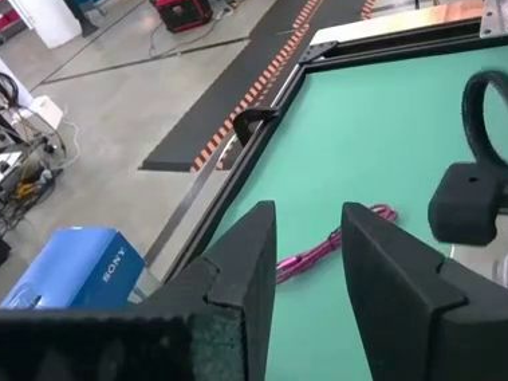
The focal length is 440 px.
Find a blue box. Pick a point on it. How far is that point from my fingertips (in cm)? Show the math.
Where the fingertips would meet: pixel (310, 219), depth: about 11.0 cm
Blue box: pixel (83, 273), depth: about 29.2 cm
Forward = object depth - fingertip depth = 29.2 - 11.0 = 18.2 cm
Right of the fingertips: about -13.6 cm
Down from the fingertips: about 6.8 cm
Straight-line distance = sqrt(forward^2 + right^2 + down^2) = sqrt(18.2^2 + (-13.6)^2 + 6.8^2) = 23.7 cm
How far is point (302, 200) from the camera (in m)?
0.526
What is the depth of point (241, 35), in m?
3.307
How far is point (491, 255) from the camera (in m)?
0.363
